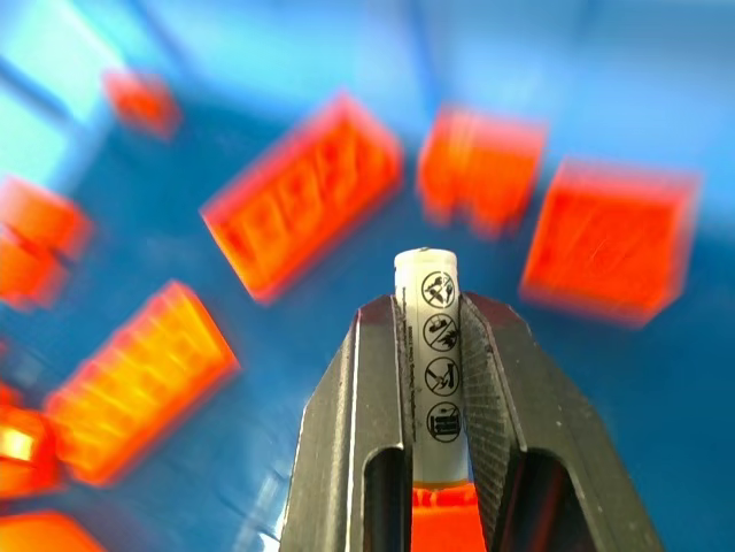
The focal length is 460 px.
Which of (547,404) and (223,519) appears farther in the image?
(223,519)

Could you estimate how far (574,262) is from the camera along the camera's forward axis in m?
0.122

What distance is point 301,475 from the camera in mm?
60

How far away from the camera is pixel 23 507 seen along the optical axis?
0.532ft

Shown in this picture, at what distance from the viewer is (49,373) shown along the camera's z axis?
0.609 ft

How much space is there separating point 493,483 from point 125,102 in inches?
9.46

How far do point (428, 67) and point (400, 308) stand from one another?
10.2cm

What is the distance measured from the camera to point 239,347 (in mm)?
160

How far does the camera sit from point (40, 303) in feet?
0.662

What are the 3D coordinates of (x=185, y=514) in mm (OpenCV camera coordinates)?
(-58, 79, 148)

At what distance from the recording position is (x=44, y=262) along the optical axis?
208 mm

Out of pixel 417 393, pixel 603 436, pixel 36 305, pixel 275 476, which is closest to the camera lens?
pixel 603 436

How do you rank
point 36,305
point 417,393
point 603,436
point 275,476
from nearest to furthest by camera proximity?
point 603,436, point 417,393, point 275,476, point 36,305

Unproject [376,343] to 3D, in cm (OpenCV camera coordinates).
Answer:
(0.2, 1.1, 7.6)

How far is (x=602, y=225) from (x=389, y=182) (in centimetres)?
6.7

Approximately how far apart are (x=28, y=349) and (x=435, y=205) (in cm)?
18.3

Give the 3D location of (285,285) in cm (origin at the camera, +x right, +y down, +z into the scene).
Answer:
(-2.7, 0.4, 16.0)

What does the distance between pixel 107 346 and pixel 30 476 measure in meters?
0.051

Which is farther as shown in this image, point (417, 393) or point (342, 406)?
point (417, 393)

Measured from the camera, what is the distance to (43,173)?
231mm

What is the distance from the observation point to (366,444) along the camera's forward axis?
0.059 meters

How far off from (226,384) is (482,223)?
102 millimetres

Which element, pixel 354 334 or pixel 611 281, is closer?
pixel 354 334
